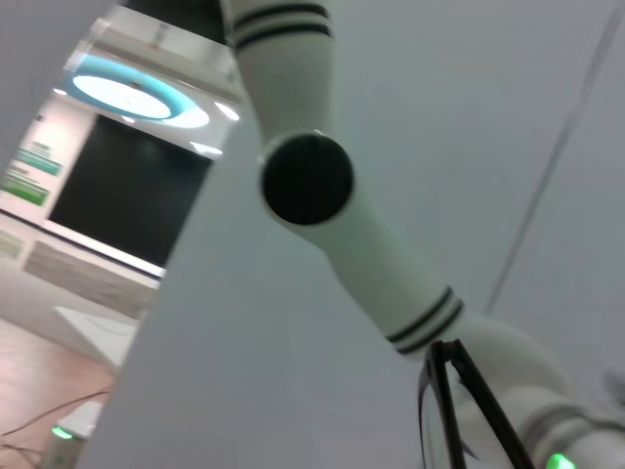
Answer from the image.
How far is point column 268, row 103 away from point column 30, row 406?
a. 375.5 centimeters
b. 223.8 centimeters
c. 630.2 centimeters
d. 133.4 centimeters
b

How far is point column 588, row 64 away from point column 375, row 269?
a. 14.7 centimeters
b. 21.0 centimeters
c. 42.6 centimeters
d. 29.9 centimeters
c

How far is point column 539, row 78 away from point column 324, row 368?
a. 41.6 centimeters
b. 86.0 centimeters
a

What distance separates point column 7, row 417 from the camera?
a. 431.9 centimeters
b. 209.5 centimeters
b

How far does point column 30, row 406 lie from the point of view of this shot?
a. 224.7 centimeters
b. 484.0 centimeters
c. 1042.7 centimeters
a

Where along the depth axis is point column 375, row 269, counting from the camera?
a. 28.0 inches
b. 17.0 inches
b

